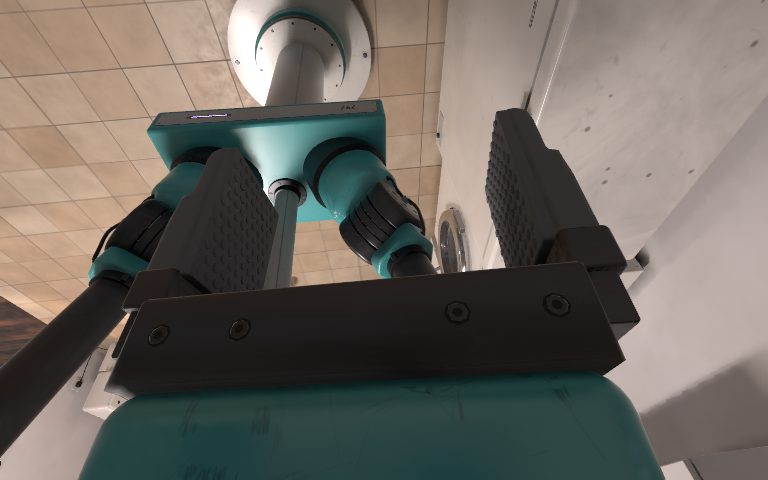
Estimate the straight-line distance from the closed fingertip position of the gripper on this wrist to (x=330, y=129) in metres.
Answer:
0.62

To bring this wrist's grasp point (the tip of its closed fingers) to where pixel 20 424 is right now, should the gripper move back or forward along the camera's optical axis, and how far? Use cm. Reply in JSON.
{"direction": "forward", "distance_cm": 26.1}

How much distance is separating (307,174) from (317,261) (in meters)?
1.61

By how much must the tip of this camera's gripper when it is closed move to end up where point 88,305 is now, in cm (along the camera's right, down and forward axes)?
(-42.5, 12.2, 36.0)

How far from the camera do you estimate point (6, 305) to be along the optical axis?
7.456 ft

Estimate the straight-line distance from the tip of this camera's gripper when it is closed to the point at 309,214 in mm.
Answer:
764

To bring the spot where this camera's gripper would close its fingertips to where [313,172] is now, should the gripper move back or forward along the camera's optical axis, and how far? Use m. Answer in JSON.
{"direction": "forward", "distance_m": 0.582}

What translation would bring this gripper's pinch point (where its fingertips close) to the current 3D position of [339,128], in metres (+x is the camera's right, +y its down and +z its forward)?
(-0.088, -0.206, 0.573)

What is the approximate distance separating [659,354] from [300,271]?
1961 mm

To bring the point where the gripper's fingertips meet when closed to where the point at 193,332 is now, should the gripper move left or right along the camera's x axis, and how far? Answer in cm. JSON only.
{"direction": "left", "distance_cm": 3.4}

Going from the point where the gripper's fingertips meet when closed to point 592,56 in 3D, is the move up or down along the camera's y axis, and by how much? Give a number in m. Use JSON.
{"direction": "up", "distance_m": 0.314}

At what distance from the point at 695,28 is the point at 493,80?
0.41 meters

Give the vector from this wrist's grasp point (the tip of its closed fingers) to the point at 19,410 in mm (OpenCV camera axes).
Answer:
(-416, 224, 260)

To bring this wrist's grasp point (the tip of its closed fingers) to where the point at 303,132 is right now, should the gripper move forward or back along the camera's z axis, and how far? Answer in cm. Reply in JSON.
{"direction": "forward", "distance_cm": 57.0}

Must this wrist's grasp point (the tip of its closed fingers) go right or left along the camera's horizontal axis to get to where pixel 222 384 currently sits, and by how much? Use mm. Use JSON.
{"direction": "left", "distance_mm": 25}

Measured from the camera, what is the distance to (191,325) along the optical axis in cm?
7.0

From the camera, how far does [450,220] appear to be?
155.0 cm

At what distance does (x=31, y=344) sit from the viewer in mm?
432

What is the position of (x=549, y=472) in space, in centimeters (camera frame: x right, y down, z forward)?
(2.3, 3.2, 4.7)

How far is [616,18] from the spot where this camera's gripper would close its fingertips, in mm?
705
